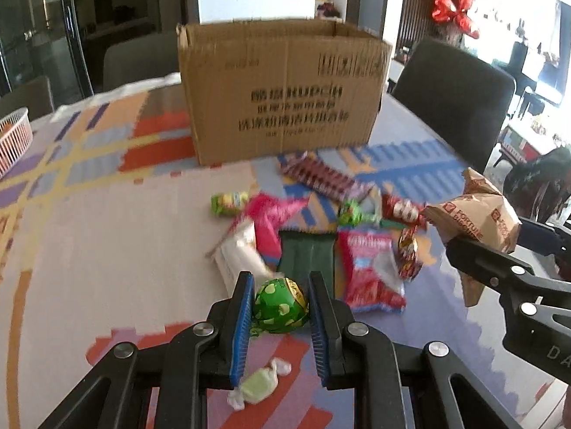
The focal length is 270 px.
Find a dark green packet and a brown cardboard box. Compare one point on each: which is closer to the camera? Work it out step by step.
Dark green packet: pixel (308, 252), depth ≈ 22.1 cm
Brown cardboard box: pixel (272, 86), depth ≈ 25.3 cm
Compare the depths: 22.1 < 25.3
Answer: dark green packet
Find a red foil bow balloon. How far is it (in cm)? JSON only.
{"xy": [446, 10], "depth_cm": 156.6}
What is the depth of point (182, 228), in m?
0.25
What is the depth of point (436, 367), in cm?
5.3
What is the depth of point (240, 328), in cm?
7.7
